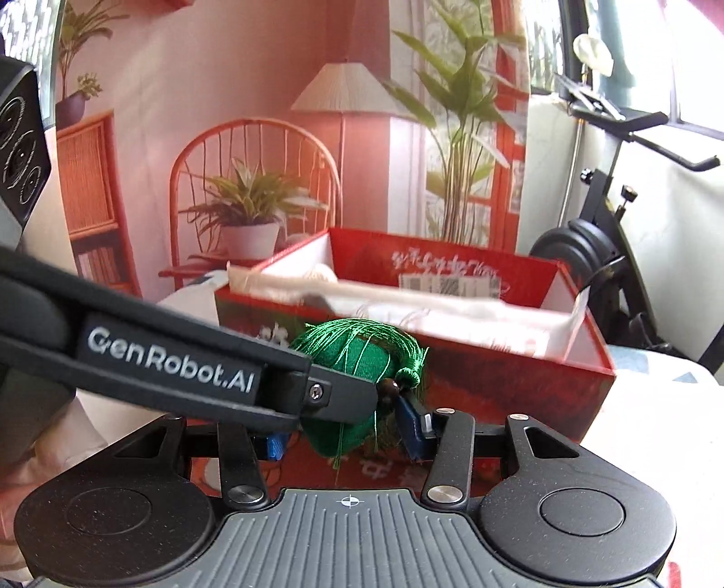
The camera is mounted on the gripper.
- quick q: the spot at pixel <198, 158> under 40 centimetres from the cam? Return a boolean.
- False
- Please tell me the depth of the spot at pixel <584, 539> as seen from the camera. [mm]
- 36 millimetres
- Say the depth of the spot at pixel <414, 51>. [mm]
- 590 millimetres
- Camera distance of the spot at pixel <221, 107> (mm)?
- 608 millimetres
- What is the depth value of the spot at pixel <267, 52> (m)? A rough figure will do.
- 0.56 metres
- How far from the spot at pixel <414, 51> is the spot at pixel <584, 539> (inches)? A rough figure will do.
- 34 inches
